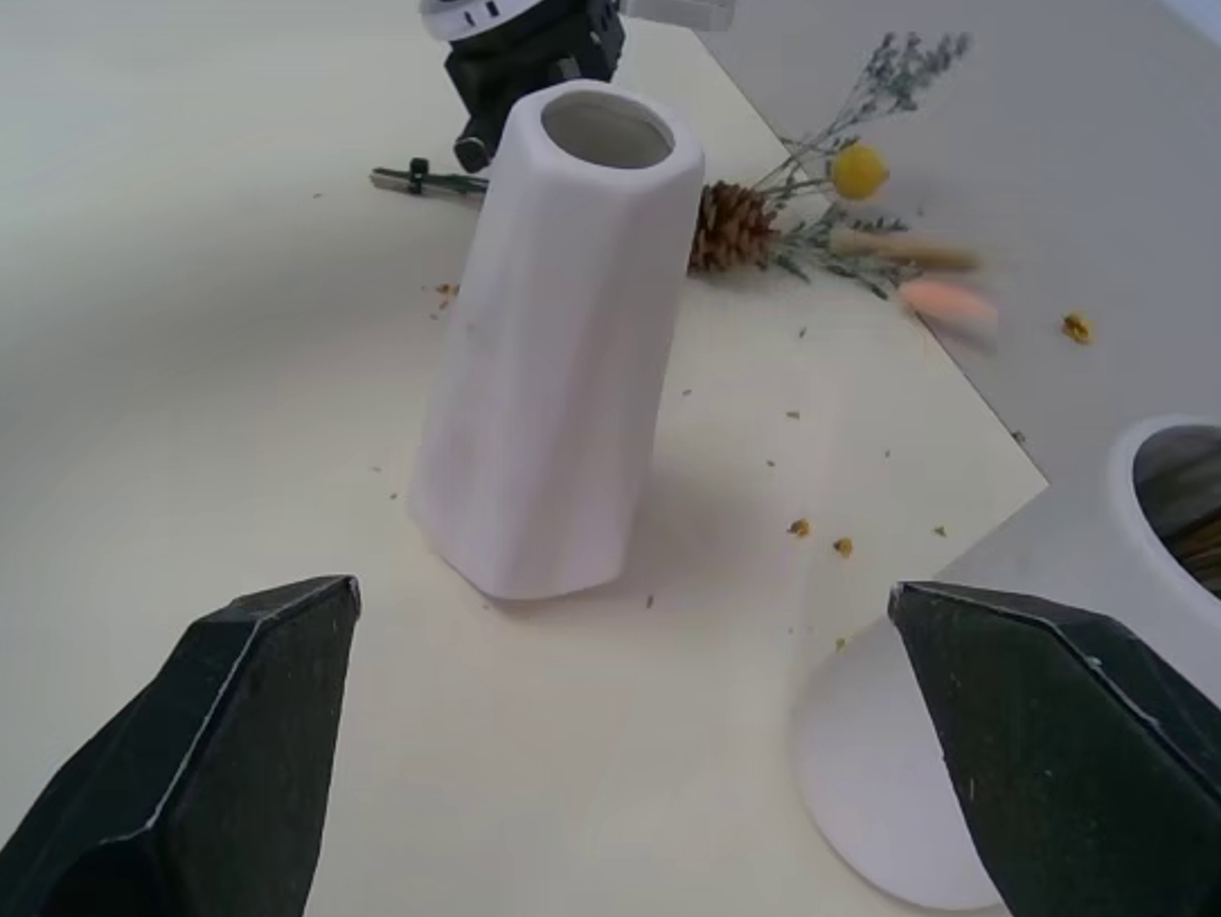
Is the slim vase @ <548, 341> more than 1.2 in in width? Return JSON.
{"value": true}
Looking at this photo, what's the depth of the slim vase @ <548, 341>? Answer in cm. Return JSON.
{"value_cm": 21.0}
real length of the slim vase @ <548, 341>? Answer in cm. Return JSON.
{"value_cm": 14.8}
